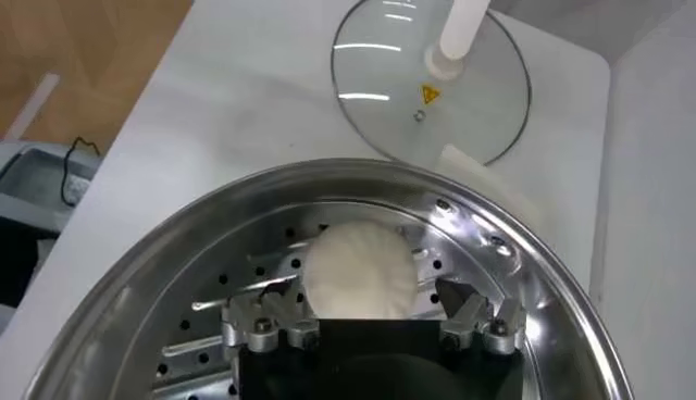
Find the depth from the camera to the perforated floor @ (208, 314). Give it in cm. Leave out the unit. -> 23.1
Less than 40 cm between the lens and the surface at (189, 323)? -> Yes.
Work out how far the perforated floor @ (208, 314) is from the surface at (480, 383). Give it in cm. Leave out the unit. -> 17.2
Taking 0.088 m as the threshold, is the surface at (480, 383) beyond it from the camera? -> Yes.
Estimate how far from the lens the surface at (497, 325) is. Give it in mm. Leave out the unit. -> 155
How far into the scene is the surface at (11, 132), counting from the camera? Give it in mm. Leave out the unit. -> 1083
